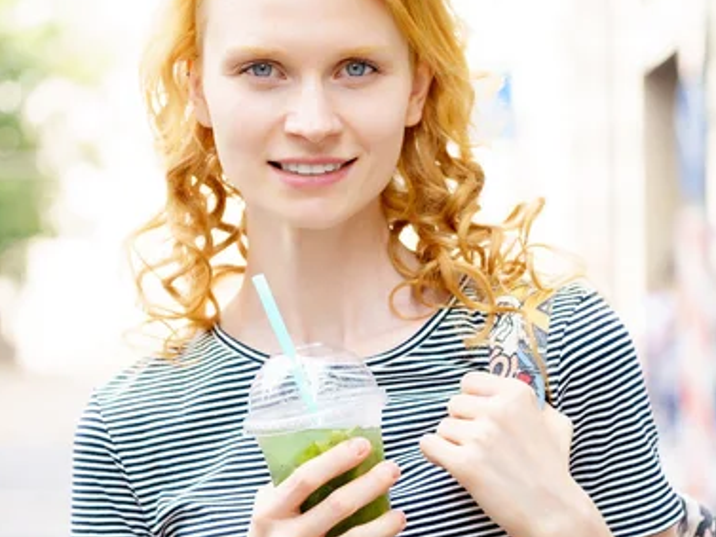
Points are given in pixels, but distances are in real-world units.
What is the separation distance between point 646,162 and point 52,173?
1068 inches

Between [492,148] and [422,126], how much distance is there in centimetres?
23

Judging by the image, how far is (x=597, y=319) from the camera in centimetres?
194

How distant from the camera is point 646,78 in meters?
19.4

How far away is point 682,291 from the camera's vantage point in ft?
33.3

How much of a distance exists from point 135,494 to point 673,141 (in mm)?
18427

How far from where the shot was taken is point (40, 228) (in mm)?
45847

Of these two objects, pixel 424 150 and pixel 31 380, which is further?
pixel 31 380

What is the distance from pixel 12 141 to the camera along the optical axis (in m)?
44.3

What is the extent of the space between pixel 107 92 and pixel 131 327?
42190 mm

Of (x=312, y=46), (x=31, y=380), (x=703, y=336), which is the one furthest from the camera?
(x=31, y=380)

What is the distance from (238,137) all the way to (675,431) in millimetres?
14313

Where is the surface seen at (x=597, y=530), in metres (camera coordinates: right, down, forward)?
(0.25, 0.28, 1.79)

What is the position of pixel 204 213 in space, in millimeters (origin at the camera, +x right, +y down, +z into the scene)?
(-203, -73, 2248)

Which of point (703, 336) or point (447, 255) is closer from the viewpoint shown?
point (447, 255)

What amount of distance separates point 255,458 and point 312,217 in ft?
0.94

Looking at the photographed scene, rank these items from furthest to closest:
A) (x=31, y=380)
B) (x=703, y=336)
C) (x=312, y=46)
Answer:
(x=31, y=380)
(x=703, y=336)
(x=312, y=46)

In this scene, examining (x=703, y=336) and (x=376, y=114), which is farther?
(x=703, y=336)

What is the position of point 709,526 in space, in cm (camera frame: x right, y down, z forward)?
(42, 31, 205)

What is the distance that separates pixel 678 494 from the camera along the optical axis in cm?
198

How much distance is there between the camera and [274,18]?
1896mm

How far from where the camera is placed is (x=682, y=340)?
10375mm

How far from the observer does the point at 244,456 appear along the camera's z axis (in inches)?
77.7
